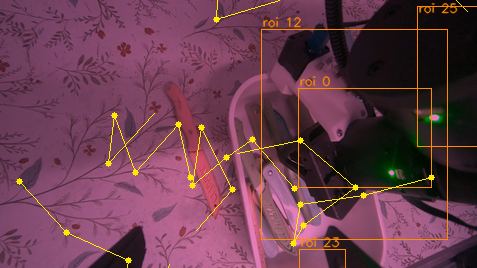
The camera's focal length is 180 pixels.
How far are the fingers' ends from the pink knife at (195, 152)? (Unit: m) 0.15 m away.
